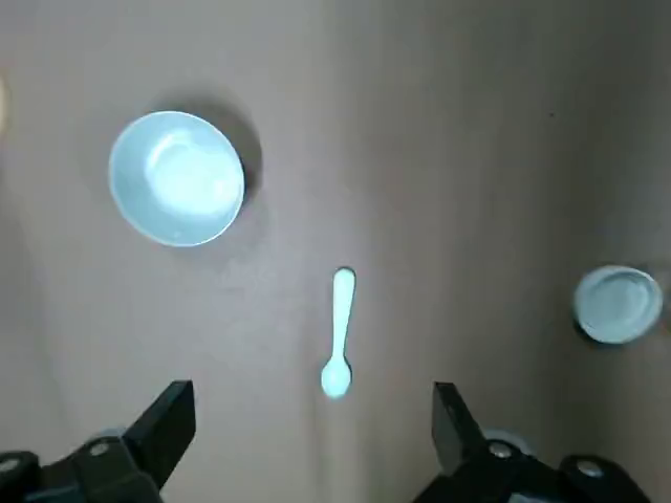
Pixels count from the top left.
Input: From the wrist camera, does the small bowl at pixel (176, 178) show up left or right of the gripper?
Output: Left.
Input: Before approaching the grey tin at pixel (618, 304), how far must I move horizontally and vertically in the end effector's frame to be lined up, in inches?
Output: 12.1 inches right / 1.4 inches down.
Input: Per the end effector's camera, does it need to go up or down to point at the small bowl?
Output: Up.
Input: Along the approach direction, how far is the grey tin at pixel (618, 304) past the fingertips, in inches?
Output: About 11.2 inches.
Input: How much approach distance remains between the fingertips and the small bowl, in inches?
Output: About 10.1 inches.
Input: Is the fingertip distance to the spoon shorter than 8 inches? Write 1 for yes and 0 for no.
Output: 0
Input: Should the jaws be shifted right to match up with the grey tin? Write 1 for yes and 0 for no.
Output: 1
